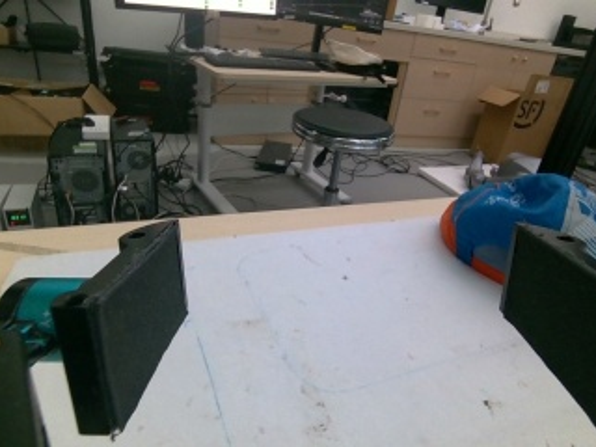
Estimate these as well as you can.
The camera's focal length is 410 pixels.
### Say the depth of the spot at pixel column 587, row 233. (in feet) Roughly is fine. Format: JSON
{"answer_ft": 1}

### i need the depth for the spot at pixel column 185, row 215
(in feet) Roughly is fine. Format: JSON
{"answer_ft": 6}

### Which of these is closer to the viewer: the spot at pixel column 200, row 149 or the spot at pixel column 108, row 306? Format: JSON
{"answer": "spot at pixel column 108, row 306"}

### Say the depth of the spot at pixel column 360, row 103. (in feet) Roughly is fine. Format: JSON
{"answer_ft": 10}

